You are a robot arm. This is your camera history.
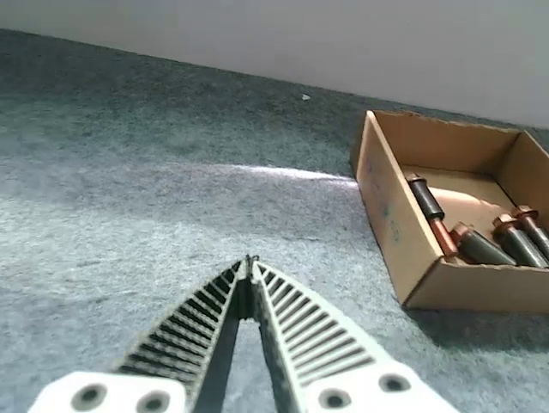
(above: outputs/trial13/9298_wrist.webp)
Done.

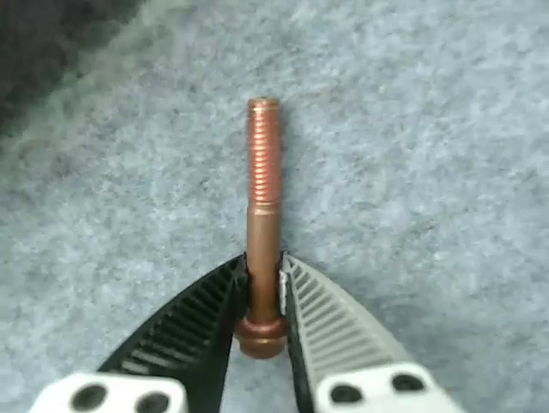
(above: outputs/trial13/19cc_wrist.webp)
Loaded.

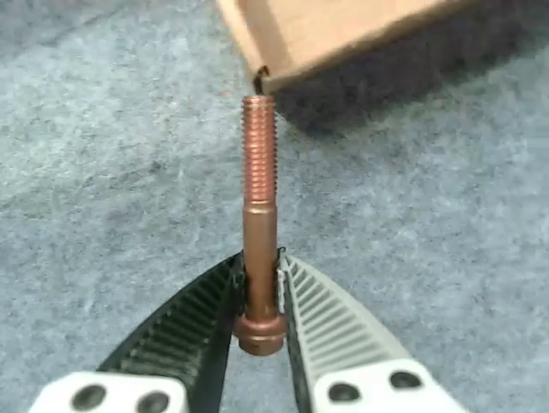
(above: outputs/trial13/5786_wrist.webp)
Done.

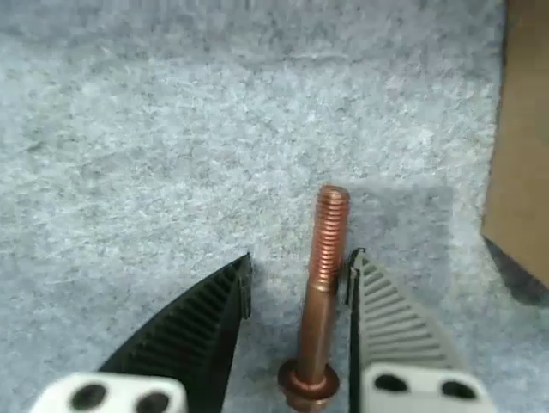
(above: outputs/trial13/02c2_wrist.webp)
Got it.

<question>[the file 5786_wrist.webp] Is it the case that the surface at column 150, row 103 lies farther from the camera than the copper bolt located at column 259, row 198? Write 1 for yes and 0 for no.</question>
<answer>1</answer>
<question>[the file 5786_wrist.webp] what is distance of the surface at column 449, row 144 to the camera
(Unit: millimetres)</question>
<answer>164</answer>
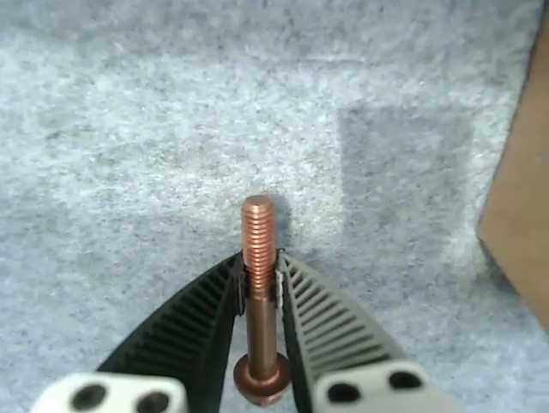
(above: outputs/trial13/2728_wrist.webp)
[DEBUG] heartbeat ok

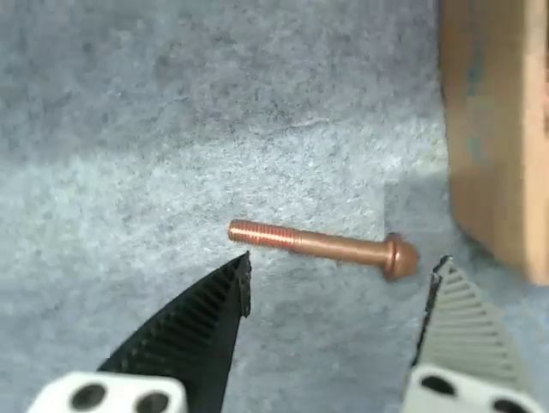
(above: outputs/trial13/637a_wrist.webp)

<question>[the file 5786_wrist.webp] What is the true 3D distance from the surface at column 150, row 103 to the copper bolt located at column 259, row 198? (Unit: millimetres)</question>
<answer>77</answer>
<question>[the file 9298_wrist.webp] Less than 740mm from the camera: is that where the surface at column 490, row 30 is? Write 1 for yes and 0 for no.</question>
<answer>1</answer>
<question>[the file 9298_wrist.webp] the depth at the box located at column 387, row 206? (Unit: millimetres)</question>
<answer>269</answer>
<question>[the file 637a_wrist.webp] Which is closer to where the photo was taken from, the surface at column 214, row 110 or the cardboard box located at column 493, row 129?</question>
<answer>cardboard box located at column 493, row 129</answer>
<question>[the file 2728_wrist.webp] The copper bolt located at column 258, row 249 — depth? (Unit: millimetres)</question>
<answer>115</answer>
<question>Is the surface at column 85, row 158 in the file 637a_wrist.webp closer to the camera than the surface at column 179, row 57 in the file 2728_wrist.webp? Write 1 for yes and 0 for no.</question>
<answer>0</answer>
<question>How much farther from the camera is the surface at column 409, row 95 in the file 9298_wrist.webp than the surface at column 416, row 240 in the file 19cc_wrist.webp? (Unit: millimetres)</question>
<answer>333</answer>
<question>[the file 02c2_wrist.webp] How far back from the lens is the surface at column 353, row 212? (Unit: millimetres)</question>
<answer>117</answer>
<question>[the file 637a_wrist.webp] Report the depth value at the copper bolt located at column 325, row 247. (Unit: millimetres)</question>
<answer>160</answer>
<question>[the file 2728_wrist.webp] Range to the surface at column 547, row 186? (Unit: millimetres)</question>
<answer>89</answer>
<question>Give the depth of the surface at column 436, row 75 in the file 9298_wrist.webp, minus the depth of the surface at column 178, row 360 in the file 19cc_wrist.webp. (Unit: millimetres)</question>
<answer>351</answer>
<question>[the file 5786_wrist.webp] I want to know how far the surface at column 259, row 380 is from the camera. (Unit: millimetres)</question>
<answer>181</answer>
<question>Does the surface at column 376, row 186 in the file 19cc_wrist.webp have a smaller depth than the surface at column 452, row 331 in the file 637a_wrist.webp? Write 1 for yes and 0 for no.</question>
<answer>0</answer>
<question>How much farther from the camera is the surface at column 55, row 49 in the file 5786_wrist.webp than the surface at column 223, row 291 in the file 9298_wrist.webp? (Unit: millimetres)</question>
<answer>36</answer>
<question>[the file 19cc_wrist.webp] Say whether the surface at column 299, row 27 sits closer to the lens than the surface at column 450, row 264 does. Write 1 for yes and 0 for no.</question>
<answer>1</answer>
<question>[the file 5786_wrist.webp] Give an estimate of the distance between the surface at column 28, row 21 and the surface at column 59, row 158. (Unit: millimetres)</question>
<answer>55</answer>
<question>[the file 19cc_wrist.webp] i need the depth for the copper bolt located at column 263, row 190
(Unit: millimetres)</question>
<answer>107</answer>
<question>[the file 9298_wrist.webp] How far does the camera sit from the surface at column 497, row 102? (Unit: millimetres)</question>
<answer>456</answer>
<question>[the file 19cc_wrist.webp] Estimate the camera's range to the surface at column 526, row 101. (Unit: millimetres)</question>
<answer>104</answer>
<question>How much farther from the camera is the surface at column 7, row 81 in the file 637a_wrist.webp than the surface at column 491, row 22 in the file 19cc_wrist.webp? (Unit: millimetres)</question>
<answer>46</answer>
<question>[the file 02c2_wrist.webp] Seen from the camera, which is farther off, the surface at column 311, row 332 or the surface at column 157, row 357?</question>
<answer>surface at column 311, row 332</answer>
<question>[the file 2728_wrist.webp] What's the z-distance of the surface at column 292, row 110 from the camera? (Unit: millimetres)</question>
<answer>108</answer>
